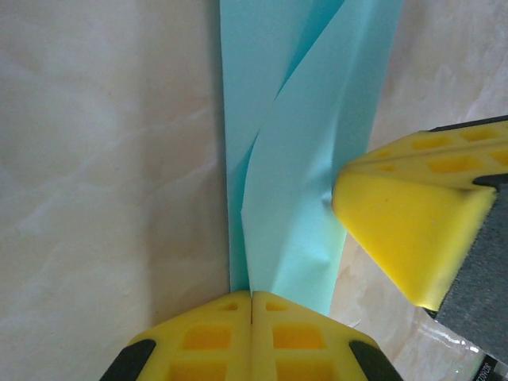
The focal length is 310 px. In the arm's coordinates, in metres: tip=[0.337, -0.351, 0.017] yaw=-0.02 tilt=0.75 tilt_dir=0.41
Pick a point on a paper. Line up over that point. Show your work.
Paper: pixel (304, 63)
Spot straight below the gripper: (246, 304)
Offset right in the picture ≈ 0.016 m
Offset up in the picture ≈ 0.071 m
Picture right, in the arm's axes = (cos(yaw), sin(yaw)) = (cos(-0.02), sin(-0.02)) = (1.000, -0.020)
Picture up, in the arm's axes = (-sin(yaw), cos(yaw)) = (0.020, 1.000)
Move = offset right * picture right + offset up * picture up = 0.016 * (1.000, -0.020) + 0.071 * (0.020, 1.000) = (0.017, 0.071) m
New position = tip + move = (0.337, -0.351) + (0.017, 0.071) = (0.354, -0.280) m
Length of the move = sqrt(0.017^2 + 0.071^2) = 0.073 m
Already lined up (within 0.02 m)? 0.073 >= 0.02, so no
